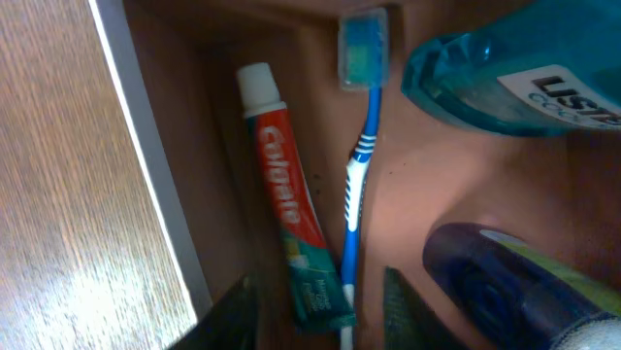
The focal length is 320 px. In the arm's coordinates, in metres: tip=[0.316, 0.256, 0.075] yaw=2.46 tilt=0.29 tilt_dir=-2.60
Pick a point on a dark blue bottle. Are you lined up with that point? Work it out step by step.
Dark blue bottle: pixel (505, 282)
Where the gripper would land: (294, 221)
Gap right in the image ≈ 0.085 m
Gap up in the image ≈ -0.014 m
Image right, in the arm's axes = (cos(yaw), sin(yaw)) = (cos(2.46), sin(2.46)) = (-0.777, 0.630)
Image up, in the arm's axes = (-sin(yaw), cos(yaw)) = (-0.630, -0.777)
Move = gap right × image right + gap up × image up = 0.085 × (-0.777, 0.630) + (-0.014) × (-0.630, -0.777) = (-0.057, 0.064) m
Goal = tip + move = (0.316, 0.256) + (-0.057, 0.064) = (0.259, 0.320) m
Length of the move = √((-0.057)² + 0.064²) = 0.086 m
Lined up (within 0.02 m)? 0.086 ≥ 0.02, so no
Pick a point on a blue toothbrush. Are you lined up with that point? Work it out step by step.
Blue toothbrush: pixel (359, 166)
Where the gripper would land: (294, 221)
Gap right in the image ≈ 0.036 m
Gap up in the image ≈ 0.028 m
Image right, in the arm's axes = (cos(yaw), sin(yaw)) = (cos(2.46), sin(2.46)) = (-0.777, 0.630)
Image up, in the arm's axes = (-sin(yaw), cos(yaw)) = (-0.630, -0.777)
Move = gap right × image right + gap up × image up = 0.036 × (-0.777, 0.630) + 0.028 × (-0.630, -0.777) = (-0.046, 0.001) m
Goal = tip + move = (0.316, 0.256) + (-0.046, 0.001) = (0.270, 0.257) m
Length of the move = √((-0.046)² + 0.001²) = 0.046 m
Lined up (within 0.02 m)? 0.046 ≥ 0.02, so no
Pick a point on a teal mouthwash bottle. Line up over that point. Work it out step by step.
Teal mouthwash bottle: pixel (505, 79)
Where the gripper would land: (294, 221)
Gap right in the image ≈ 0.064 m
Gap up in the image ≈ 0.064 m
Image right, in the arm's axes = (cos(yaw), sin(yaw)) = (cos(2.46), sin(2.46)) = (-0.777, 0.630)
Image up, in the arm's axes = (-sin(yaw), cos(yaw)) = (-0.630, -0.777)
Move = gap right × image right + gap up × image up = 0.064 × (-0.777, 0.630) + 0.064 × (-0.630, -0.777) = (-0.090, -0.009) m
Goal = tip + move = (0.316, 0.256) + (-0.090, -0.009) = (0.226, 0.247) m
Length of the move = √((-0.090)² + (-0.009)²) = 0.090 m
Already lined up (within 0.02 m)? 0.090 ≥ 0.02, so no
